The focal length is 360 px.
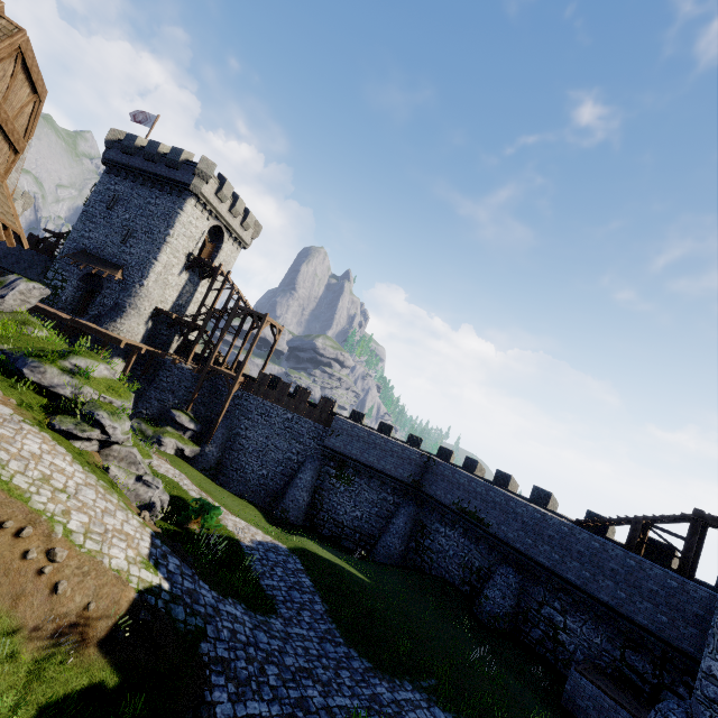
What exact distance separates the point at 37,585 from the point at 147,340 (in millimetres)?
28434

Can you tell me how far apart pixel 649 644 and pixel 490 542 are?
794 cm

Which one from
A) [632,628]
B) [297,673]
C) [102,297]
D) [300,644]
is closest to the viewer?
[297,673]

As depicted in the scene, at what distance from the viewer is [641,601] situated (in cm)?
1593

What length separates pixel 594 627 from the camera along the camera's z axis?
17141 mm

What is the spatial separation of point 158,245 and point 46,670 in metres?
30.9

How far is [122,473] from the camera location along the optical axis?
13141 mm

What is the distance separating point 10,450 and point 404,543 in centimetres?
2359

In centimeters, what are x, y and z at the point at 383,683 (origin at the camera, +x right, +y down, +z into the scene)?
(78, 1050, 1161)

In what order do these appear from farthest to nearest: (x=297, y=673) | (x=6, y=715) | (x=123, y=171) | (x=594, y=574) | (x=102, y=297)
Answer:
1. (x=123, y=171)
2. (x=102, y=297)
3. (x=594, y=574)
4. (x=297, y=673)
5. (x=6, y=715)

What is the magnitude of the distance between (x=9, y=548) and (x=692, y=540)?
2443 cm

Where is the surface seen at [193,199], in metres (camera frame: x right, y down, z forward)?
(-14.72, -14.22, 31.94)

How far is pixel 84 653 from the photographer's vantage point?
299 inches

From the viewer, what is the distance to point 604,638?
16.7 meters

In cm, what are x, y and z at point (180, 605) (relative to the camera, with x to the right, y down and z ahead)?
(-475, 653, 952)

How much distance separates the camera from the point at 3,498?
8.20 metres

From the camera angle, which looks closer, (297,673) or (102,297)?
(297,673)

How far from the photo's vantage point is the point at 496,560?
21594 mm

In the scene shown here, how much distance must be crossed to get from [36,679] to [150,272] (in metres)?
29.8

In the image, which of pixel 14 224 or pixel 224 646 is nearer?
pixel 224 646

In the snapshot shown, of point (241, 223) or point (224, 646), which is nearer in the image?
point (224, 646)

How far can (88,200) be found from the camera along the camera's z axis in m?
33.2

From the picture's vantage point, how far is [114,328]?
29.6m
